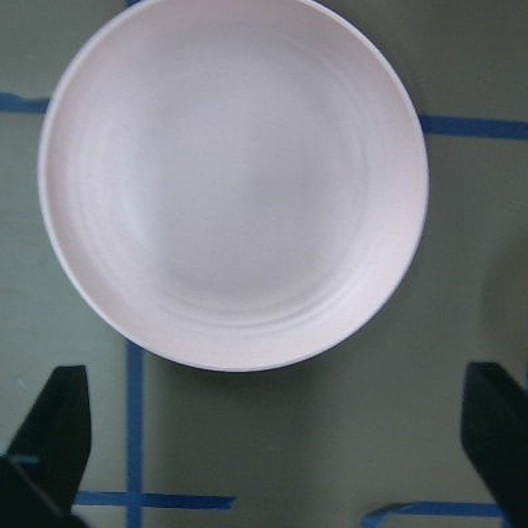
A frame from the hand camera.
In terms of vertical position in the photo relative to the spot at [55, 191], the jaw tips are further down.
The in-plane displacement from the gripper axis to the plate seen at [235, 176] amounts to 1.3 cm left and 3.0 cm up.
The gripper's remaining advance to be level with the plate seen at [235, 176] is 18.8 cm.
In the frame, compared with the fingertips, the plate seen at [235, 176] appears higher.
